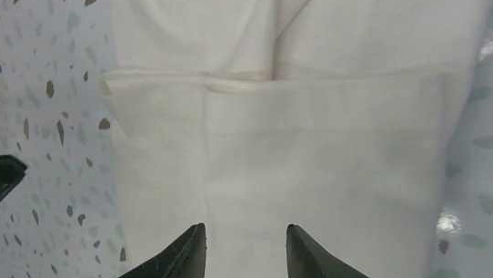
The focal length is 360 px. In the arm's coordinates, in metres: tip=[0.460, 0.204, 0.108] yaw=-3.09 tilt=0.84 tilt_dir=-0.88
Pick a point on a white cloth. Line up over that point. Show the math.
White cloth: pixel (333, 151)
Going straight down, the gripper lands at: (328, 189)
Offset right in the picture: about 0.002 m
Offset up in the picture: about 0.024 m
Picture right, in the arm's axes = (cos(yaw), sin(yaw)) = (cos(-3.09), sin(-3.09)) = (-0.999, -0.052)
Picture up, in the arm's axes = (-sin(yaw), cos(yaw)) = (0.052, -0.999)
Move = offset right * picture right + offset up * picture up = 0.002 * (-0.999, -0.052) + 0.024 * (0.052, -0.999) = (-0.001, -0.024) m
Goal = tip + move = (0.460, 0.204) + (-0.001, -0.024) = (0.459, 0.180) m
Distance to move = sqrt((-0.001)^2 + (-0.024)^2) = 0.024 m
Already lined up (within 0.02 m)? 0.024 >= 0.02, so no
